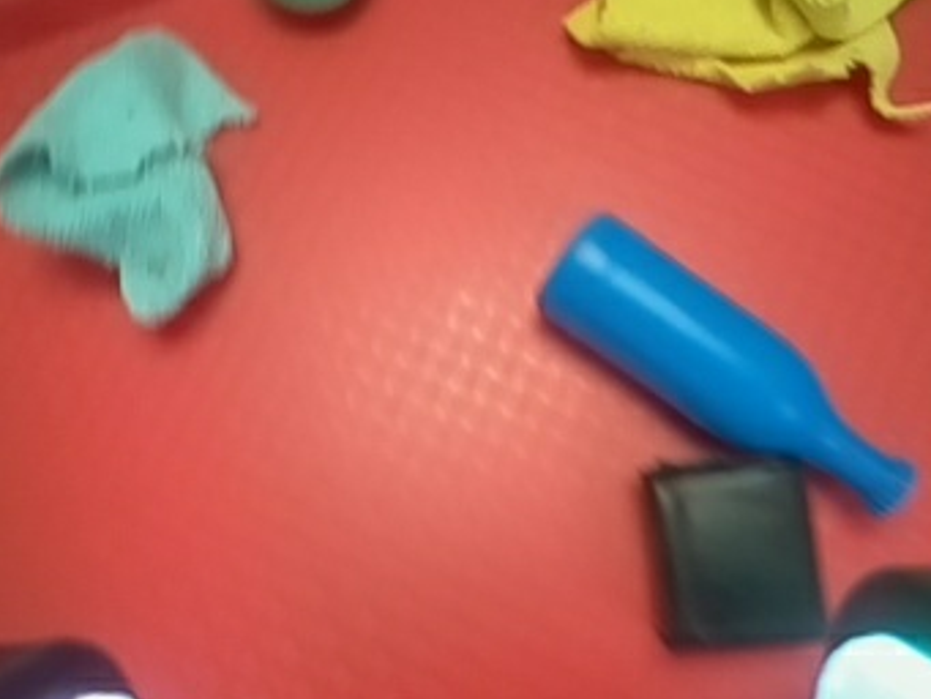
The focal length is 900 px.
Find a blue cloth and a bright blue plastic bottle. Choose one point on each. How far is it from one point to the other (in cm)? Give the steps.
Blue cloth: pixel (99, 178), depth: about 24.0 cm
Bright blue plastic bottle: pixel (621, 296), depth: about 23.5 cm
Offset across the image: about 14.3 cm
Depth offset = 24.0 - 23.5 = 0.5 cm
Total distance = sqrt(offset across the image^2 + depth offset^2) = sqrt(14.3^2 + 0.5^2) = 14.3 cm
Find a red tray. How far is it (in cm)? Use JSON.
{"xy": [337, 506], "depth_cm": 25.3}
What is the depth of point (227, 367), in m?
0.261
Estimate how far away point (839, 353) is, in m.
0.262
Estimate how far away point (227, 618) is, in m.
0.248
